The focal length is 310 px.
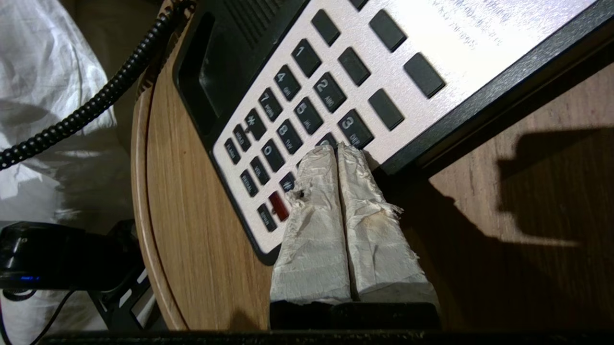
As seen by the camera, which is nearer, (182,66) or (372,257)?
(372,257)

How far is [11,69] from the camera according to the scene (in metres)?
0.366

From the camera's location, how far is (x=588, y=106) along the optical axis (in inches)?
4.40

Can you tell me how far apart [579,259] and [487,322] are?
0.152 ft

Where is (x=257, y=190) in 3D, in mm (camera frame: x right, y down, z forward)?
(-29, 9, 174)

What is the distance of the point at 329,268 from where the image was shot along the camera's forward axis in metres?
0.075

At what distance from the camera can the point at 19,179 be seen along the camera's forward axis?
501mm

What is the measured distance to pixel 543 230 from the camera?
123 mm

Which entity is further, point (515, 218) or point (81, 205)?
point (81, 205)

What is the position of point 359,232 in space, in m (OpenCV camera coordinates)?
(0.014, 0.016, 0.085)

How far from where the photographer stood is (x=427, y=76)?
0.110 metres

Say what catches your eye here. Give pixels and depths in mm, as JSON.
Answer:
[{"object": "keys", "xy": [307, 115], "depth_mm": 147}]

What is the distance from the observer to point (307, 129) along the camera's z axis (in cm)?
14.8

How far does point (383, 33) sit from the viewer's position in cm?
11.9

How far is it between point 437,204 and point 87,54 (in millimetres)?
430

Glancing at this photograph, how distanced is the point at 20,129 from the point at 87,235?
167mm

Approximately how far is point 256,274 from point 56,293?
0.547 metres
